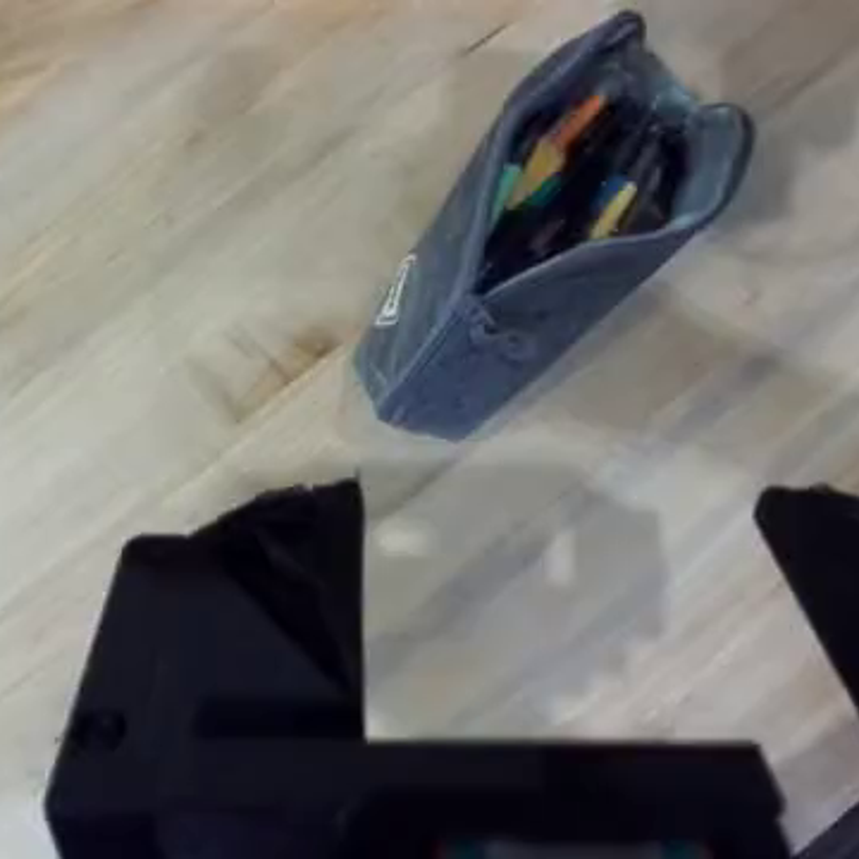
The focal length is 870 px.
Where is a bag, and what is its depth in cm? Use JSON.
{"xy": [468, 335], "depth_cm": 39.8}
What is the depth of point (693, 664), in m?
0.463
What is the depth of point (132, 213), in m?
0.493
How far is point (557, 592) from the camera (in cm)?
46.8
